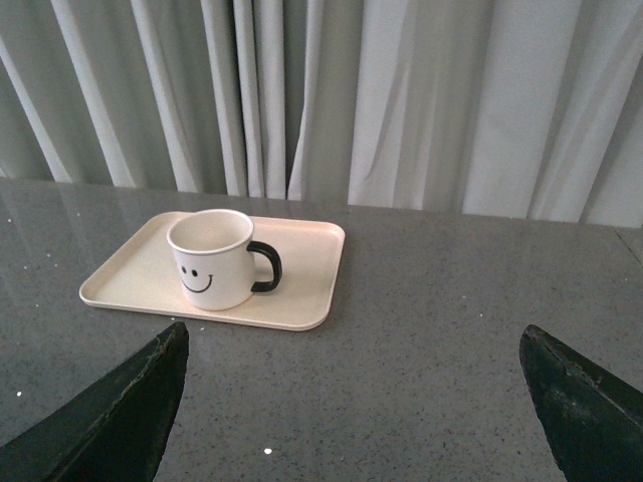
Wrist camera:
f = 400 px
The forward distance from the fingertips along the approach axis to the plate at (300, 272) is 360 millimeters.
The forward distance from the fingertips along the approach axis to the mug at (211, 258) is 272 millimeters.
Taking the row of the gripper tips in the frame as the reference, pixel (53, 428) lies below it.
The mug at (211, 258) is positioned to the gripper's left.
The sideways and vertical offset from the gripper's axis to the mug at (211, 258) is 122 millimeters to the left and 147 millimeters down.
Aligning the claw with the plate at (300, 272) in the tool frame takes 37 millimeters to the left and 223 millimeters down.
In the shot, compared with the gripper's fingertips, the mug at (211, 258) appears higher.
